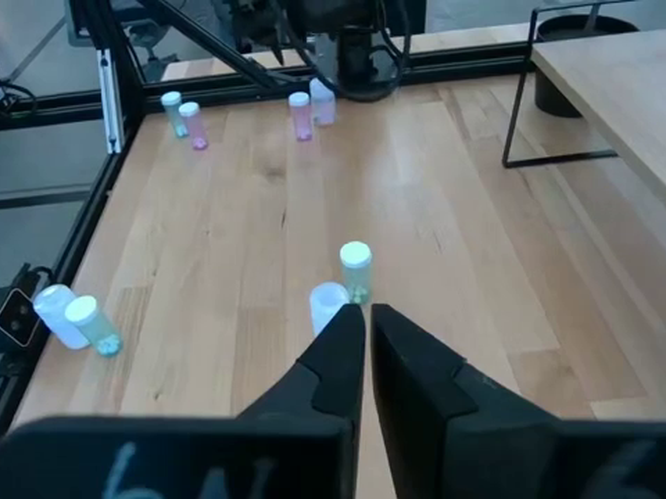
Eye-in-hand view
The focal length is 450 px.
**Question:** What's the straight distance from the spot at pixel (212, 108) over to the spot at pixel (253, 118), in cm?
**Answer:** About 8.3 centimetres.

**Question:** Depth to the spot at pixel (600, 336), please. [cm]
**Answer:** About 38.7 centimetres.

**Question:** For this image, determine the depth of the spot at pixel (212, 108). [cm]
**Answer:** 72.8 centimetres or so.

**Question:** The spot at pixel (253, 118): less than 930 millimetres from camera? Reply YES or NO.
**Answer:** YES

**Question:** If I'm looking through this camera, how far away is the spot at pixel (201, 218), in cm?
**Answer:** 54.1 centimetres.

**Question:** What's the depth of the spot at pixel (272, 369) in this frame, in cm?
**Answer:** About 39.1 centimetres from the camera.

